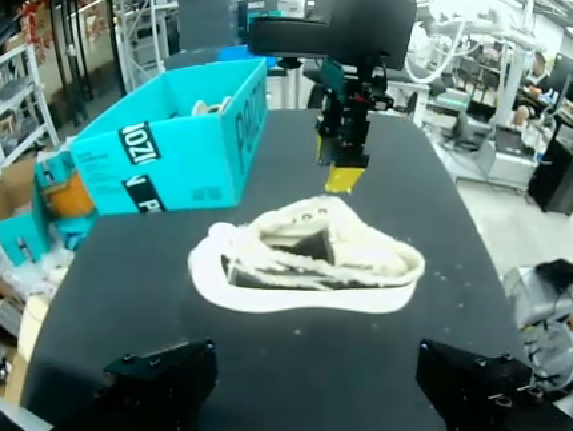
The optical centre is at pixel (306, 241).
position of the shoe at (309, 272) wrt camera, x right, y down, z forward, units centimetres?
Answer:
(-0.6, 2.3, 25.5)
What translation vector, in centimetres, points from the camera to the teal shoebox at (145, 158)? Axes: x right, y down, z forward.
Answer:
(-24.6, -12.8, 33.9)
